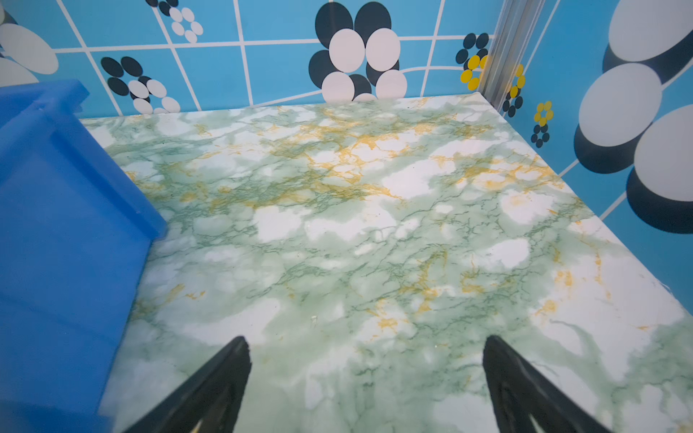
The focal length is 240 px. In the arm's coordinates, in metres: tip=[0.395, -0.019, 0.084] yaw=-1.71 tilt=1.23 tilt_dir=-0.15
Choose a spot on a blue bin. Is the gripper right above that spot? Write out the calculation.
Blue bin: pixel (80, 224)
Going straight down, the gripper lands at: (353, 386)
Error right in the image ≈ -0.163 m
Error up in the image ≈ 0.067 m
Image right, in the arm's axes = (cos(yaw), sin(yaw)) = (cos(-1.71), sin(-1.71)) = (-0.139, -0.990)
Image up, in the arm's axes = (-sin(yaw), cos(yaw)) = (0.990, -0.139)
Move = error right * image right + error up * image up = -0.163 * (-0.139, -0.990) + 0.067 * (0.990, -0.139) = (0.089, 0.152) m
New position = tip + move = (0.395, -0.019) + (0.089, 0.152) = (0.484, 0.133) m
Distance to move = sqrt(0.089^2 + 0.152^2) = 0.176 m
Lined up (within 0.02 m)? 0.176 >= 0.02, so no
